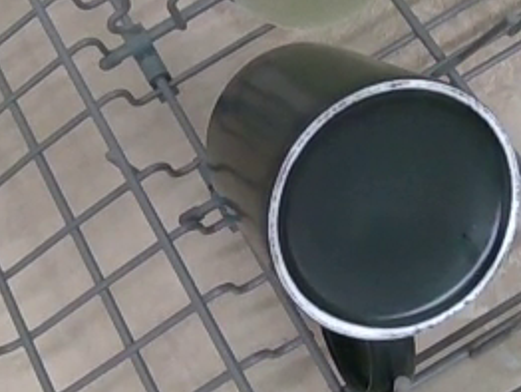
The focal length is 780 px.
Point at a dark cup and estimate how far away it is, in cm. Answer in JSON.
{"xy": [366, 176], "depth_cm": 22.6}
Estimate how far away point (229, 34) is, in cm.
38.5
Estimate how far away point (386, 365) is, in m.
0.256
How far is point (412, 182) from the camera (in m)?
0.229
